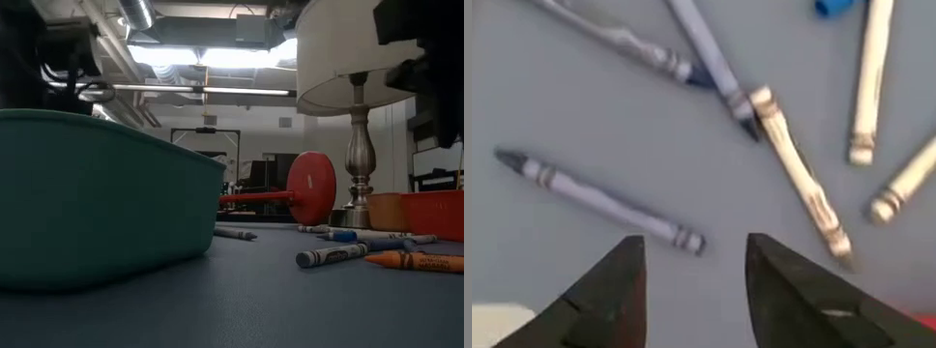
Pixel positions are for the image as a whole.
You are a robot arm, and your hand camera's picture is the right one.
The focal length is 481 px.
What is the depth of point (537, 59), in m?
0.185
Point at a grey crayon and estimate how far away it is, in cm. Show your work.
Pixel: (599, 201)
Edge pixels: (496, 153), (703, 247)
Apparent size = √((703 − 496)² + (247 − 153)²) = 227 px
Actual size ≈ 9.2 cm
Depth = focal length × actual size / apparent size = 481 × 9.2 / 227 = 19.5 cm
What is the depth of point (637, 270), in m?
0.087
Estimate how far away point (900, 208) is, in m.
0.204
